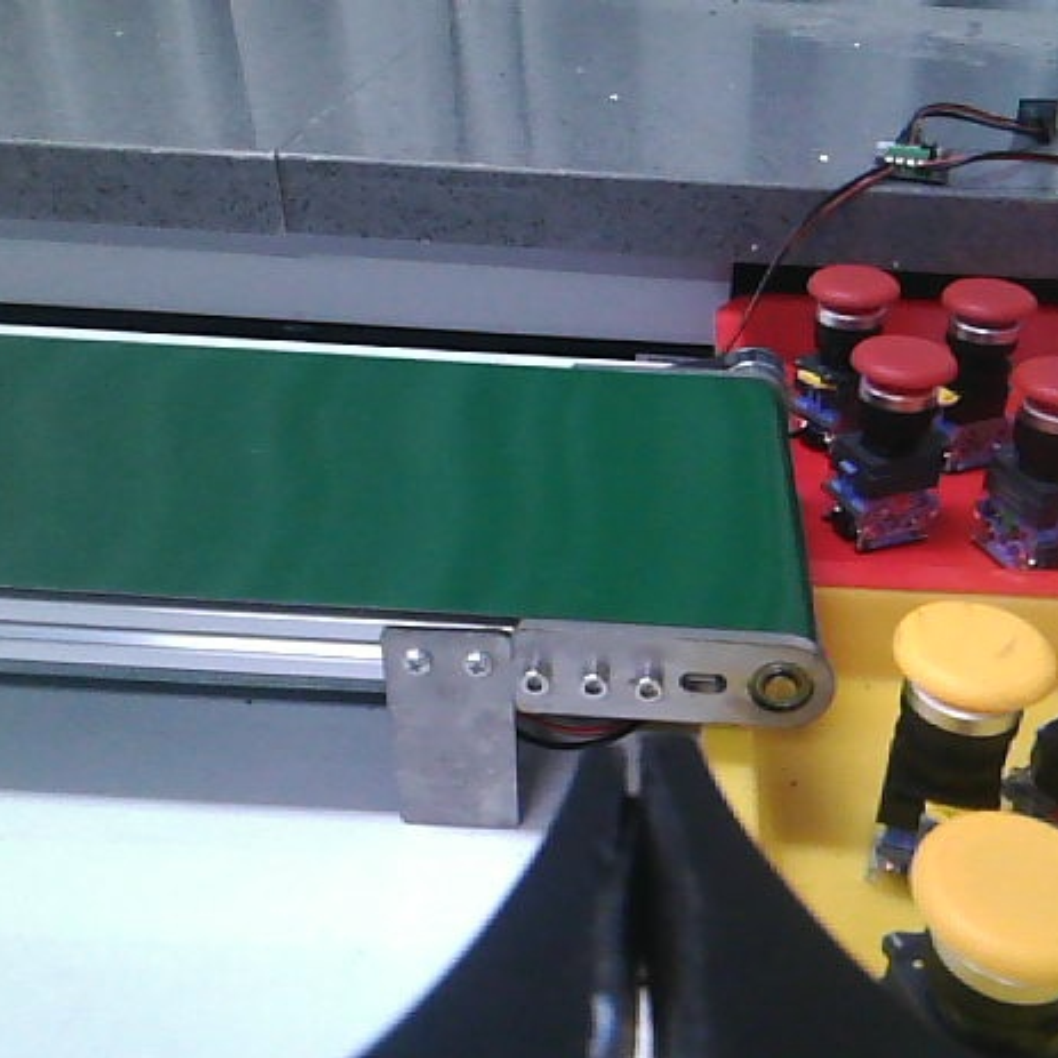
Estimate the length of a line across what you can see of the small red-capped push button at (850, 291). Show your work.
True size ≈ 3.6 cm
Edges: (810, 291), (899, 291)
Apparent size = 899 - 810 = 89 px
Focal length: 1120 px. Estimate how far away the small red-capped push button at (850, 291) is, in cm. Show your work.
Depth = focal length * true size / apparent size = 1120 * 3.6 / 89 = 45.3 cm
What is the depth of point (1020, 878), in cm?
21.0
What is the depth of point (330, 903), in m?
0.295
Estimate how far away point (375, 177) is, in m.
0.533
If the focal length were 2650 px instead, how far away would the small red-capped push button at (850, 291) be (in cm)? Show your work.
Depth = focal length * true size / apparent size = 2650 * 3.6 / 89 = 107.2 cm
